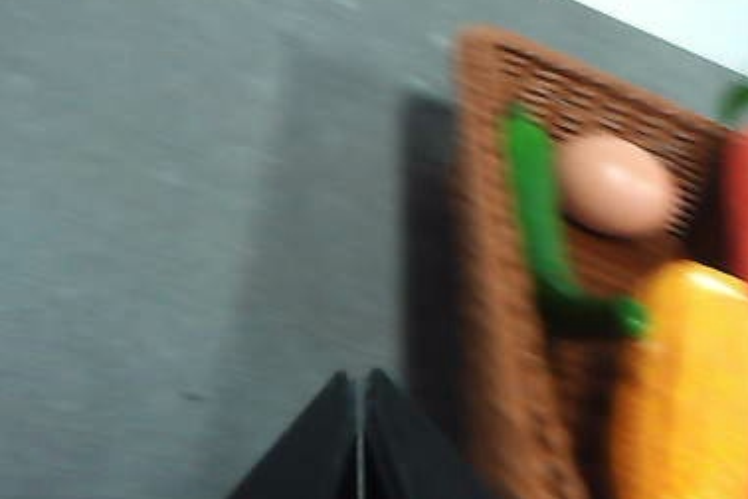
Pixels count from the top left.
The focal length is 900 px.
Operator: Find an egg. Give the pixel, then the depth in centimetres.
Robot: <618, 185>, 39.5 centimeters
